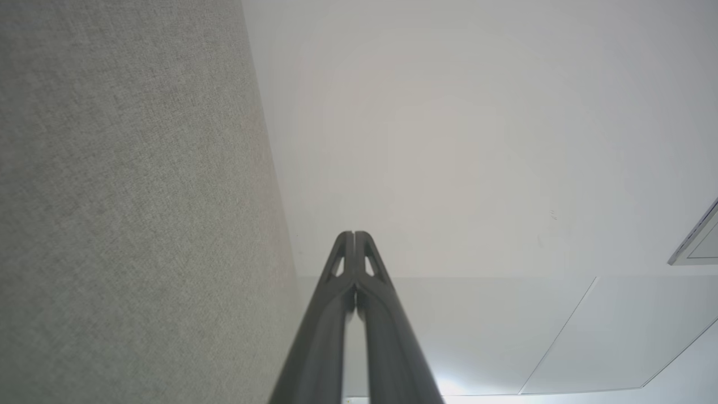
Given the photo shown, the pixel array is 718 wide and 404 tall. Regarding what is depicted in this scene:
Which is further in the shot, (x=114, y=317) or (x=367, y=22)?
(x=367, y=22)

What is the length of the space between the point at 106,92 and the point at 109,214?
0.06 meters

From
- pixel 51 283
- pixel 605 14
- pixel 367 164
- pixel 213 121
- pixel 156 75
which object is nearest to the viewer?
pixel 51 283

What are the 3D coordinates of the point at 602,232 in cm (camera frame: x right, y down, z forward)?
(57.2, 7.1, 63.7)

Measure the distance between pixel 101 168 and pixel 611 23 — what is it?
0.64 m

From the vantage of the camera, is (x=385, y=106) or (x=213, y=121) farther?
(x=385, y=106)

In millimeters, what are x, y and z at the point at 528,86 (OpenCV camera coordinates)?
(296, -201, 472)

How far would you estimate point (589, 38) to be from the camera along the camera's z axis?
16.31 inches

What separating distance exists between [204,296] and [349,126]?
1.404 ft

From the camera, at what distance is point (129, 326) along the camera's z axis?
153 millimetres

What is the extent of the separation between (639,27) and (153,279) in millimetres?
687

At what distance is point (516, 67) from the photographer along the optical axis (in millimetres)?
457

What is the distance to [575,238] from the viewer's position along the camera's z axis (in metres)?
0.66

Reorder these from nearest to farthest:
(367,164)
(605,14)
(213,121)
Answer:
(213,121) < (605,14) < (367,164)

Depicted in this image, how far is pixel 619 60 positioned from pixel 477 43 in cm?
23.5

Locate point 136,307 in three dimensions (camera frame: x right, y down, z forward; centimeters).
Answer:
(-12.9, 6.1, 15.7)

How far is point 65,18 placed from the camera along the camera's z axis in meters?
0.11

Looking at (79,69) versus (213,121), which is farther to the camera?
(213,121)

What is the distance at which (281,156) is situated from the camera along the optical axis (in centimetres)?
62.5

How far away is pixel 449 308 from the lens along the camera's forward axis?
864mm

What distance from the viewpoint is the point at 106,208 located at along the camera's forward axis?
0.14 m

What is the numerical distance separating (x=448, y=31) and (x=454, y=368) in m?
1.14

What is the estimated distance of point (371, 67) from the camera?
0.49 meters
